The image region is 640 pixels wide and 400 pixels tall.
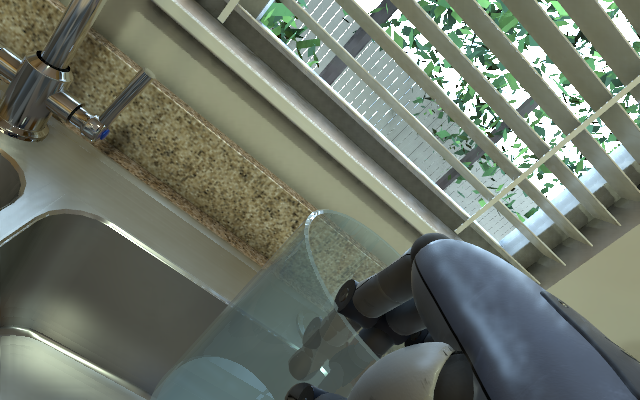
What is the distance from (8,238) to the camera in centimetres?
31.9

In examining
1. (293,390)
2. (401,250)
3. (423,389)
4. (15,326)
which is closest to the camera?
(423,389)

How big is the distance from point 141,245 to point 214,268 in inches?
3.47

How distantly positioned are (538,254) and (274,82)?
50.7 centimetres

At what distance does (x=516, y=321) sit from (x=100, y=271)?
439mm

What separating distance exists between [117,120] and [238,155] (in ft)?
0.499

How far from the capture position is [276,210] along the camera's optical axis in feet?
1.764

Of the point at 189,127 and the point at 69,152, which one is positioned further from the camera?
the point at 189,127

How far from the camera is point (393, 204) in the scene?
534mm

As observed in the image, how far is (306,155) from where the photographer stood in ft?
1.731

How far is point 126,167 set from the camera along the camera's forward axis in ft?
1.619

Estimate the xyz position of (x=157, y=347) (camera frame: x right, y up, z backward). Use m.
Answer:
(-0.190, -0.172, -0.463)

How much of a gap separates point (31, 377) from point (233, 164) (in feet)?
1.032

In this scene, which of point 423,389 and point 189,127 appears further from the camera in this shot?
point 189,127

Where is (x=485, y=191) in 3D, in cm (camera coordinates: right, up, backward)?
(23.5, 1.2, -56.5)

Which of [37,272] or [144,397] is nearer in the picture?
[37,272]

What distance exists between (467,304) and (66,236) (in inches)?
16.38

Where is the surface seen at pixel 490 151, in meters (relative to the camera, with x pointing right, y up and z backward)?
(0.238, 0.068, -0.554)

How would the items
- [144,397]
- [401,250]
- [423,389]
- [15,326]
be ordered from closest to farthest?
[423,389], [15,326], [144,397], [401,250]

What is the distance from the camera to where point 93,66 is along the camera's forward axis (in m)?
0.463

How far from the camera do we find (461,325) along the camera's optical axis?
0.313 ft

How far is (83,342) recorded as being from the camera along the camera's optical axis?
457 mm

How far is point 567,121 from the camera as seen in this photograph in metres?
0.528
